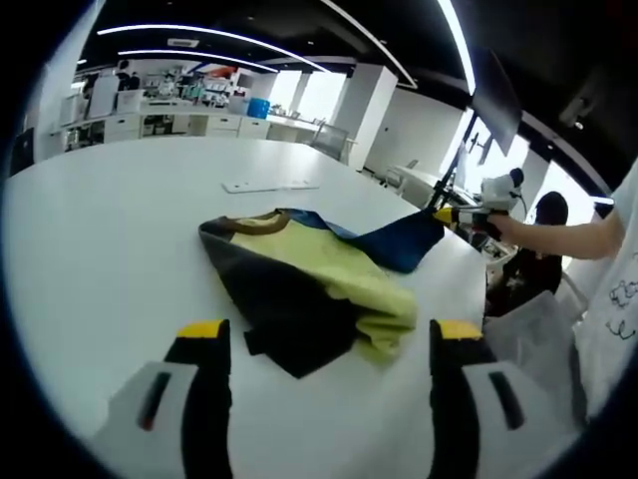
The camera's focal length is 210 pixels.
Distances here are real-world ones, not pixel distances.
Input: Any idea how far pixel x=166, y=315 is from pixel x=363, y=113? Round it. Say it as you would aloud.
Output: Four hundred eighty-four centimetres
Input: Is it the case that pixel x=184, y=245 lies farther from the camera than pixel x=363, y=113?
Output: No
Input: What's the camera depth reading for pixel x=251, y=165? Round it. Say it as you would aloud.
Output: Sixty-two centimetres
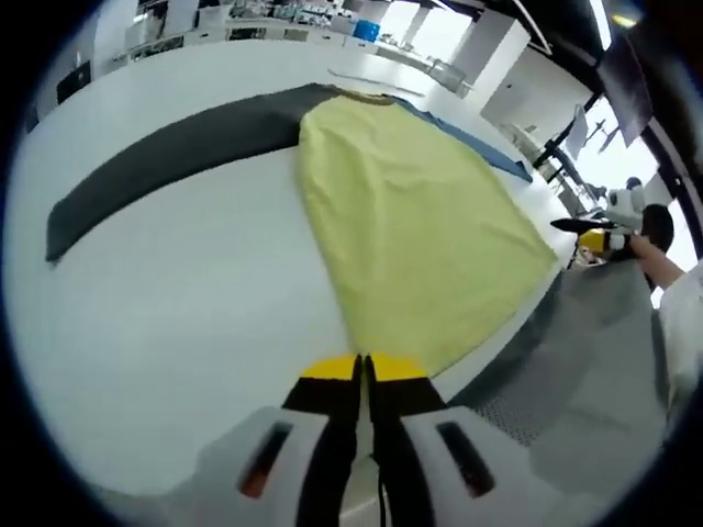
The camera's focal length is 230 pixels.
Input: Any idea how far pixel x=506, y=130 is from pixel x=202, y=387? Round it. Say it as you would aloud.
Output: Three hundred fifty-nine centimetres
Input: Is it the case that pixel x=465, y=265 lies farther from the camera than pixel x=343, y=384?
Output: Yes
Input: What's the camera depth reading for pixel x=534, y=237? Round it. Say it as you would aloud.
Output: Thirty centimetres
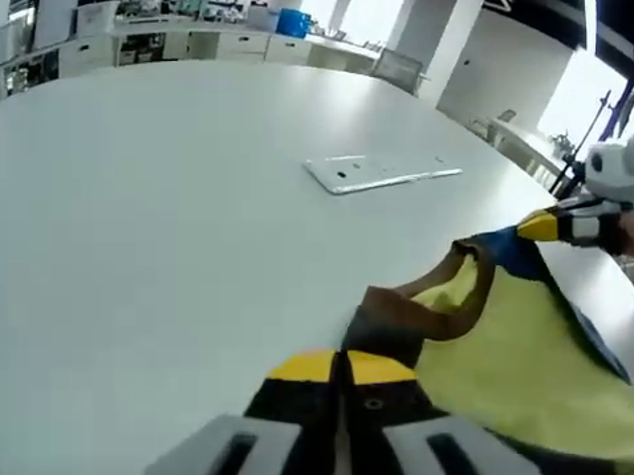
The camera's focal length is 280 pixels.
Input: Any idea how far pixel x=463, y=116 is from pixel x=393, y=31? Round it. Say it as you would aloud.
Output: Two hundred fourteen centimetres
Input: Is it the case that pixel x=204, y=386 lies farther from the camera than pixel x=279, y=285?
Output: No
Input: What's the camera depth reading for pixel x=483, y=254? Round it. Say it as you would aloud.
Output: Twenty-two centimetres
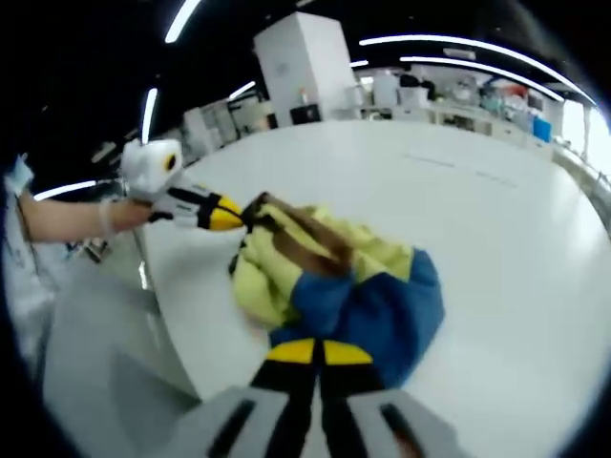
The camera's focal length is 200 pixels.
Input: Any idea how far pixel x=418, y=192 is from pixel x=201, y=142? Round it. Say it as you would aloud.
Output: Six hundred thirty centimetres
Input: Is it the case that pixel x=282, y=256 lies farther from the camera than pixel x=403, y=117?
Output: No
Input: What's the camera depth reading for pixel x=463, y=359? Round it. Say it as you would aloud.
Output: Eleven centimetres
